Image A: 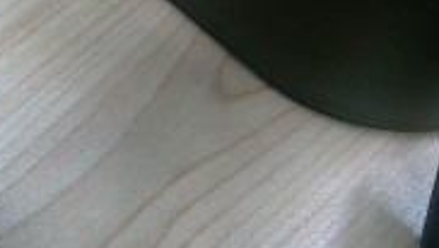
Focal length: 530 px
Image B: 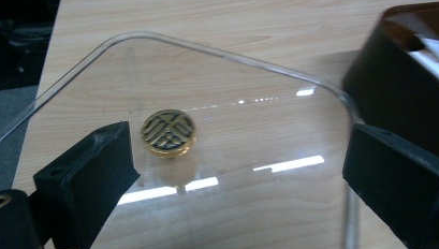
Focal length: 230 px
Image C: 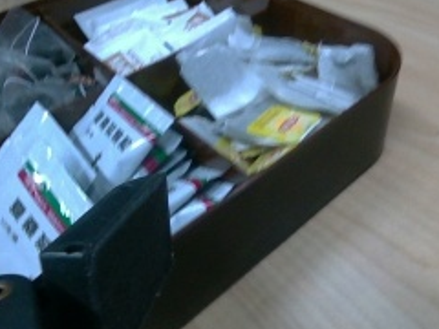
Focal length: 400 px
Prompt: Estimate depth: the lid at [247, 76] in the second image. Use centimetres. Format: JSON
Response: {"value_cm": 22.3}

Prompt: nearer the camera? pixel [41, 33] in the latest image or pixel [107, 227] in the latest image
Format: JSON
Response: {"value": "pixel [107, 227] in the latest image"}

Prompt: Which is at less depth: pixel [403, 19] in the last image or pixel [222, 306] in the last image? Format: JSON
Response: {"value": "pixel [222, 306] in the last image"}

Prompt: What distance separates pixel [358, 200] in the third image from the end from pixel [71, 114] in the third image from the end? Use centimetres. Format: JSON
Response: {"value_cm": 5.8}

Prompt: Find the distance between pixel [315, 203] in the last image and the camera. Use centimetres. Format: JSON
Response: {"value_cm": 21.1}

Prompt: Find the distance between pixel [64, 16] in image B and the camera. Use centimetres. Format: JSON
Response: {"value_cm": 27.2}

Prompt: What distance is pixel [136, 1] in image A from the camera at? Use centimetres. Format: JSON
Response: {"value_cm": 11.8}

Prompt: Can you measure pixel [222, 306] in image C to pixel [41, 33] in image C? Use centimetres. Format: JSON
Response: {"value_cm": 23.8}

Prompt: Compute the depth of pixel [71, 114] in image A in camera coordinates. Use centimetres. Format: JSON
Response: {"value_cm": 10.3}

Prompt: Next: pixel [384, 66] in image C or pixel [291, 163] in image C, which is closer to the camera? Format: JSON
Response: {"value": "pixel [291, 163] in image C"}

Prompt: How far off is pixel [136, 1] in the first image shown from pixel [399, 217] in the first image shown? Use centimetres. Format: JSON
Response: {"value_cm": 7.1}

